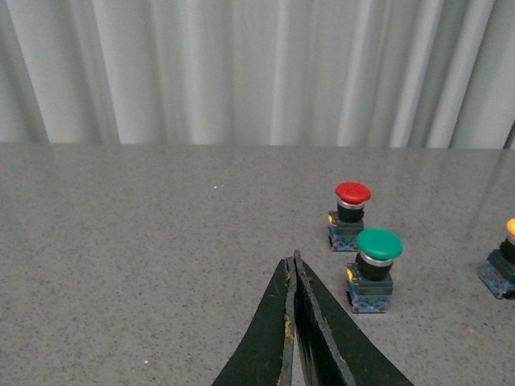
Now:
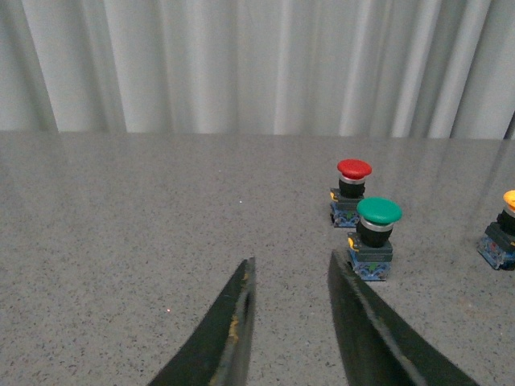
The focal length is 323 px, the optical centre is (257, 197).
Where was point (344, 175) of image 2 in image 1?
[342, 200]
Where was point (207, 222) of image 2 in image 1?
[202, 246]
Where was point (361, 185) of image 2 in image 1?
[360, 210]
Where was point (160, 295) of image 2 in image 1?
[153, 332]
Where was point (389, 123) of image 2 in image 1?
[388, 132]
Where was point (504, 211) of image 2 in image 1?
[507, 240]
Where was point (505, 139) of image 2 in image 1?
[505, 149]
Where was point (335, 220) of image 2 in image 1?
[333, 244]
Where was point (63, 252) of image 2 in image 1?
[53, 283]
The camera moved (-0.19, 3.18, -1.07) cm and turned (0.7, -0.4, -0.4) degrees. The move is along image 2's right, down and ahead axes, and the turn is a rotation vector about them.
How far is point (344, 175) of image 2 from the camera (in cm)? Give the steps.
In image 1: (342, 200)
Lens distortion: small
Without the rotation = (342, 200) rotated by (-0.7, 0.4, 0.4) degrees = (344, 205)
Shift in y = 205 − 175 = 30 px
Pixels from centre = 205 − 197 = 8 px
Depth = (focal length × move down − pixels from centre × move ahead) ÷ shift = (323 × 3.18 − 8 × (-1.07)) ÷ 30 = (1027.14 − (-8.56)) ÷ 30 = 1035.7 ÷ 30 = 34.5 cm
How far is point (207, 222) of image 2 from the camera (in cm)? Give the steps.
In image 1: (202, 246)
Lens distortion: small
Without the rotation = (202, 246) rotated by (-0.7, 0.4, 0.4) degrees = (204, 250)
Shift in y = 250 − 222 = 28 px
Pixels from centre = 250 − 197 = 53 px
Depth = (focal length × move down − pixels from centre × move ahead) ÷ shift = (323 × 3.18 − 53 × (-1.07)) ÷ 28 = (1027.14 − (-56.71)) ÷ 28 = 1083.85 ÷ 28 = 38.7 cm
